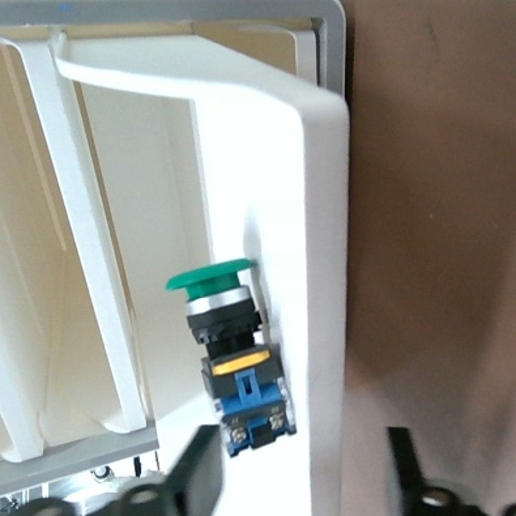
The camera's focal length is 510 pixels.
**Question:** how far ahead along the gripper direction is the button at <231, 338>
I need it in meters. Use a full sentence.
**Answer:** Looking down the gripper's axis, the fingertips are behind the button at <231, 338> by 0.053 meters.

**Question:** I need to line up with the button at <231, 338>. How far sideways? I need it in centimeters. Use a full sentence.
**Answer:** To line the gripper up with the button at <231, 338>, it needs to move 3.3 centimeters left.

